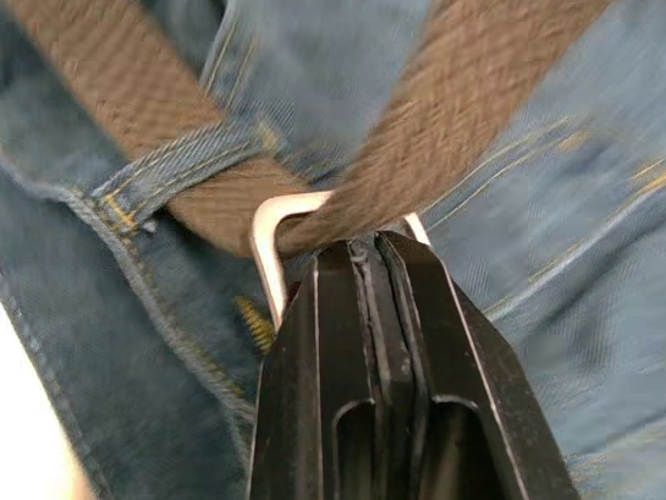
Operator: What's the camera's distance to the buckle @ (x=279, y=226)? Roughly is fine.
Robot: about 3 inches
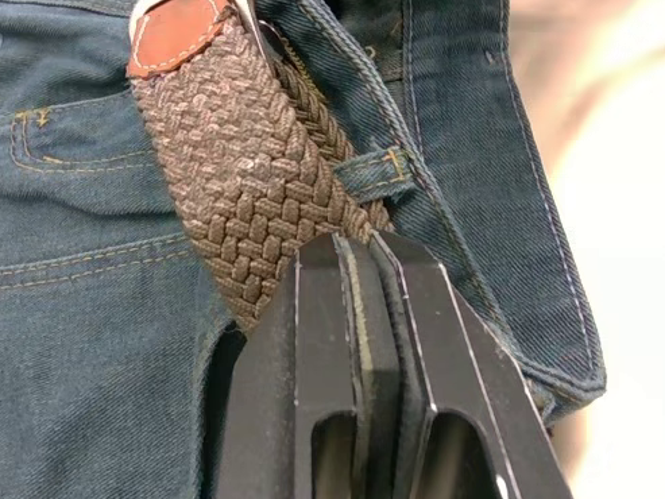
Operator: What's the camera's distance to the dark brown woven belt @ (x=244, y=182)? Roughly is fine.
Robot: about 4 inches
